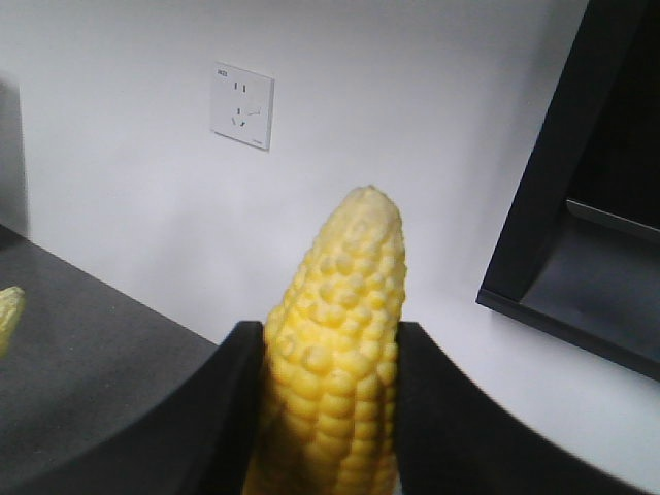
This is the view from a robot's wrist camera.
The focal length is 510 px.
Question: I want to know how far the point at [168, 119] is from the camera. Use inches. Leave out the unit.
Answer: 27.8

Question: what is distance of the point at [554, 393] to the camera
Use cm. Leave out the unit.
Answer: 57.1

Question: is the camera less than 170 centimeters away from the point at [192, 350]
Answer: yes

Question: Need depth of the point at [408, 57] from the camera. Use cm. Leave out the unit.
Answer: 51.1

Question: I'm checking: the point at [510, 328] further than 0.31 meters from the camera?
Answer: yes

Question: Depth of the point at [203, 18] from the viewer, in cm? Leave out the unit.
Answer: 61.6

